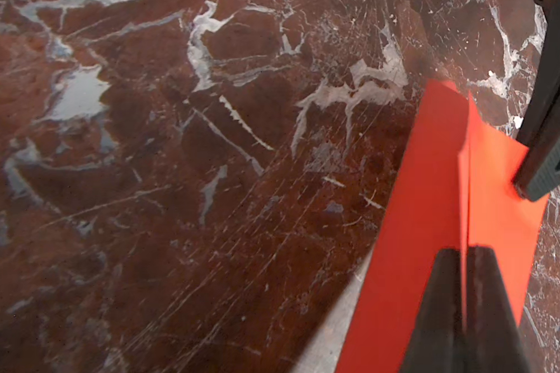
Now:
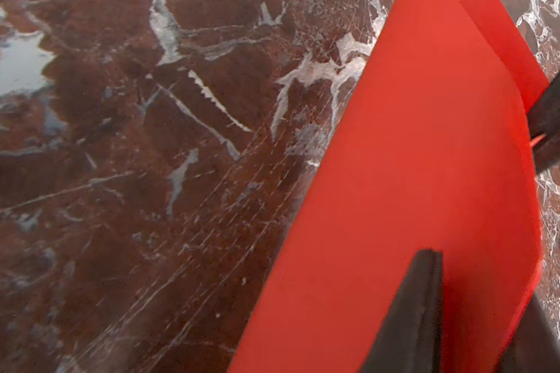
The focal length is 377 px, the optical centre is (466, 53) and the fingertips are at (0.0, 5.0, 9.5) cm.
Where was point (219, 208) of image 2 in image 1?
[244, 220]
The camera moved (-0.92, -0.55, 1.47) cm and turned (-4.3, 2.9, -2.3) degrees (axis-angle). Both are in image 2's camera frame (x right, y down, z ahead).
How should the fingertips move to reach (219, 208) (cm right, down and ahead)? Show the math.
Match in image 1: (244, 220)
Lens distortion: small, but non-square pixels can throw off triangulation
Depth by eye ~ 14.4 cm
Right of the camera ~ -9.5 cm
Down from the camera ~ 5.6 cm
From the fingertips = (right, down, depth) - fingertips = (-9.5, 5.6, 14.4) - (0.0, 5.0, 9.5) = (-9.5, 0.6, 4.9) cm
Between the fingers? no
